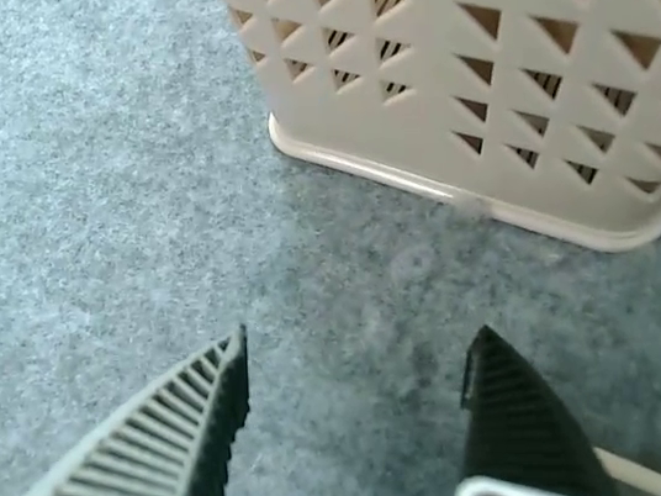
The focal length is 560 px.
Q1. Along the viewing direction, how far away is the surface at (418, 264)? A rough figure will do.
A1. Its depth is about 19 cm.

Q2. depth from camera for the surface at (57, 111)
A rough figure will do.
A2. About 25 cm from the camera.

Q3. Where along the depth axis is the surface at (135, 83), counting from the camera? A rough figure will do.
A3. 25 cm from the camera.

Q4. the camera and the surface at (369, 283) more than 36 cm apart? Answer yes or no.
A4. No

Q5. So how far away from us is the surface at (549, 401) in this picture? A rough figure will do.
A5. I'd estimate 10 cm.

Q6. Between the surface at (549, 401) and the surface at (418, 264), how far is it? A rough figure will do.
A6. About 9 cm, straight-line.

